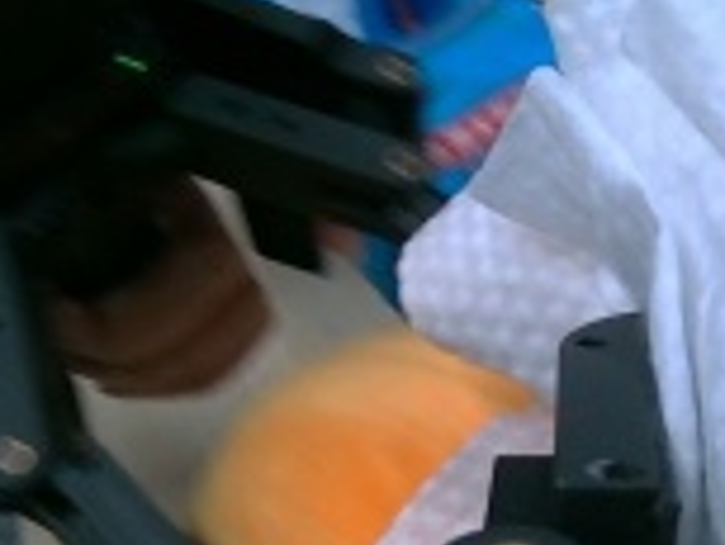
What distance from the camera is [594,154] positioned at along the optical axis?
11.0 cm

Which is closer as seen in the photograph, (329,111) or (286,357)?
(329,111)

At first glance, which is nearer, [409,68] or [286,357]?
[409,68]

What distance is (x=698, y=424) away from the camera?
0.085 m

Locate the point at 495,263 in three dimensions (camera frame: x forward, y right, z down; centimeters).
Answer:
(12.6, 1.7, -0.1)

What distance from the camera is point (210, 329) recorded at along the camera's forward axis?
0.810ft

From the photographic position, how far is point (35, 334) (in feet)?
0.589

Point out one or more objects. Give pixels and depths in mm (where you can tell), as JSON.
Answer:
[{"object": "orange plush toy", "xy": [343, 452]}, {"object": "folded wipe", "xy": [646, 201], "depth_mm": 99}]

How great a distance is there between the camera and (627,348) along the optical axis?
9.3 cm

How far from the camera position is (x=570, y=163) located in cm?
11.5

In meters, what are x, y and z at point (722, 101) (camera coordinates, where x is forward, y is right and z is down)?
(0.103, 0.037, -0.018)

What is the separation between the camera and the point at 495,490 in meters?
0.086

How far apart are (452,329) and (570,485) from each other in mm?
56

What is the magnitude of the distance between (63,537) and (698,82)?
114 mm

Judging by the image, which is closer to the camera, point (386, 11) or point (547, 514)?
point (547, 514)

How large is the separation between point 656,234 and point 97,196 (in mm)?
133

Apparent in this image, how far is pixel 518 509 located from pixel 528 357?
0.040 metres

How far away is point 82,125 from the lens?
19.7 centimetres
